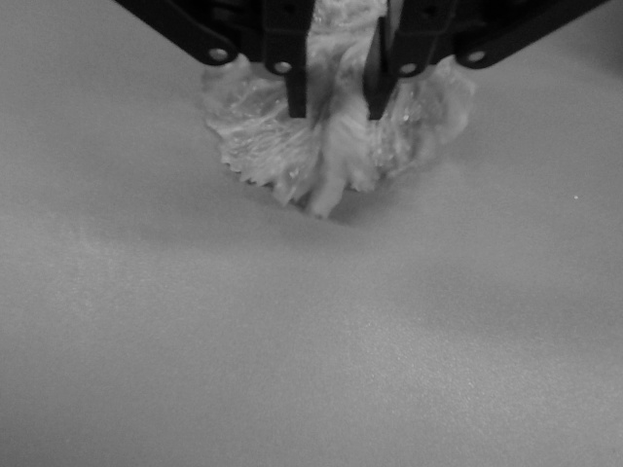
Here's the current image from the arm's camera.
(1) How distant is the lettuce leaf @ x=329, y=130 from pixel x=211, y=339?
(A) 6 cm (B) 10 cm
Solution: B
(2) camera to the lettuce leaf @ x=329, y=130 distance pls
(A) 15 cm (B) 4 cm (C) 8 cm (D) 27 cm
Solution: A
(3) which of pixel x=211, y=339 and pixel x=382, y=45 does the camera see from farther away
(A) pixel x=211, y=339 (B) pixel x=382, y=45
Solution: A
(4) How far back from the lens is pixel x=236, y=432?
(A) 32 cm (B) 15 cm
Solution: B
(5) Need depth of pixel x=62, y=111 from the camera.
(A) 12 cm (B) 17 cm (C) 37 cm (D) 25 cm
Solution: B
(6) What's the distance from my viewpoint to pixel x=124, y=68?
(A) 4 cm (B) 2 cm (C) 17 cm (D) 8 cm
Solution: C
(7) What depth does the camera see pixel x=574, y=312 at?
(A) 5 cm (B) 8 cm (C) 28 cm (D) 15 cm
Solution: D
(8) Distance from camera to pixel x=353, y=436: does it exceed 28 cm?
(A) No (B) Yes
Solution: A
